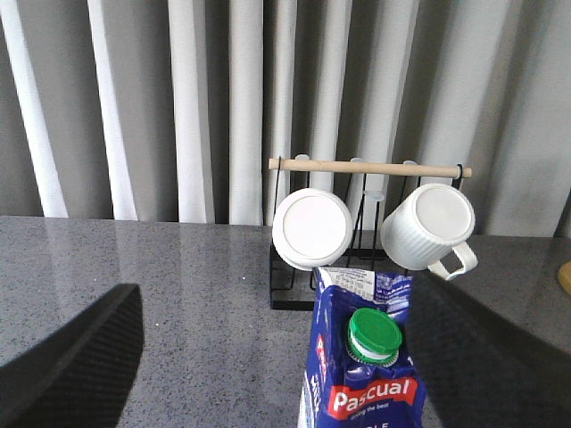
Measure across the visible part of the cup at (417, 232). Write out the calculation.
Real size ~ 10.9 cm
Edges: (381, 235), (472, 229)
Size in the image = sqrt((472 - 381)**2 + (235 - 229)**2) = 91 px
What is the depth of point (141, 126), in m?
0.661
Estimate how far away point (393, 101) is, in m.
0.623
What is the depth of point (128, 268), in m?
0.607
